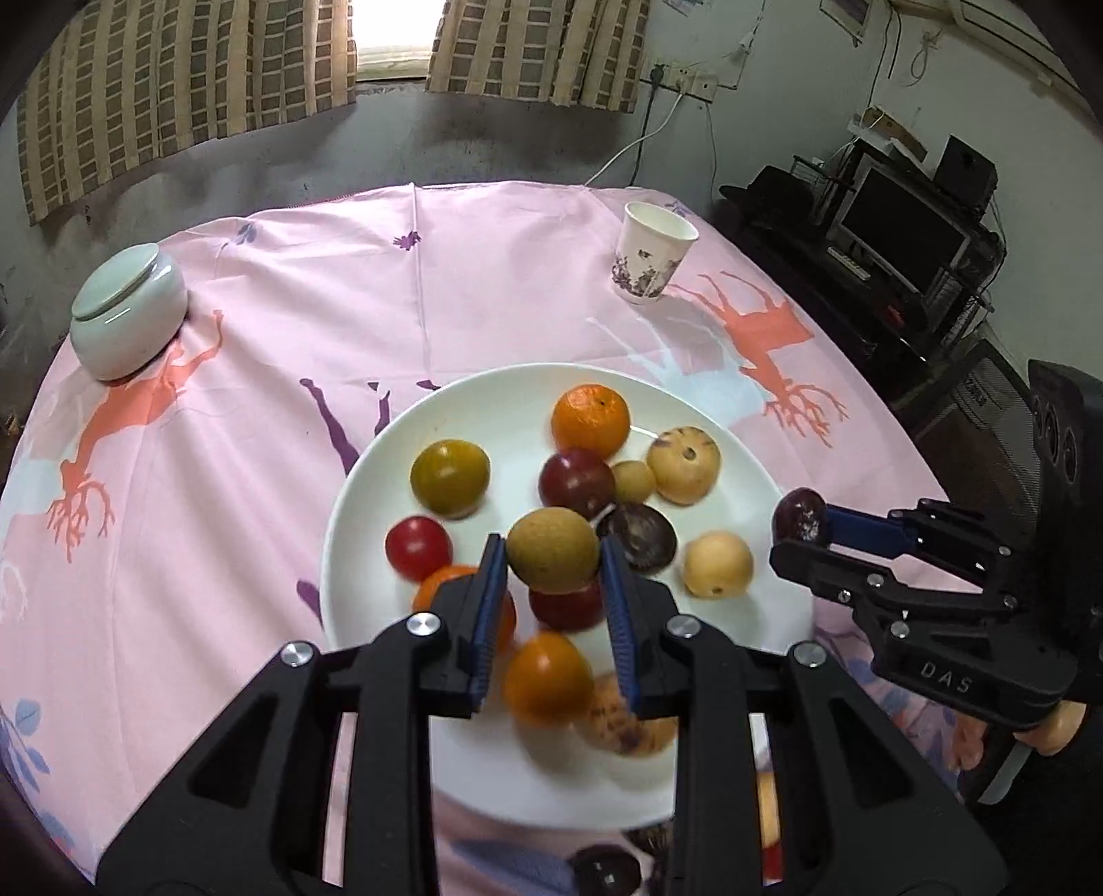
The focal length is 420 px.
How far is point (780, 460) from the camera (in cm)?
29.0
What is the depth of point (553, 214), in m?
0.47
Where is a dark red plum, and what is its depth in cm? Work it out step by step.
Location: (576, 481)
Edges: (542, 470), (615, 494)
Apparent span = √((615 − 542)² + (494 − 470)²) = 77 px
True span ≈ 4.1 cm
Depth = focal length × true span / apparent span = 420 × 4.1 / 77 = 22.4 cm
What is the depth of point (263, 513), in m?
0.20
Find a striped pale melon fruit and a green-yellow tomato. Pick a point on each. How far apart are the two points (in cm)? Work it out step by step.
Striped pale melon fruit: pixel (684, 464), depth ≈ 23.4 cm
Green-yellow tomato: pixel (450, 477), depth ≈ 20.0 cm
Offset across the image ≈ 12.5 cm
Depth offset = 23.4 − 20.0 = 3.4 cm
Total distance = √(offset across the image² + depth offset²) = √(12.5² + 3.4²) = 13.0 cm
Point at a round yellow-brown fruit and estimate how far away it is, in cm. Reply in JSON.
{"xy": [553, 559], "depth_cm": 11.2}
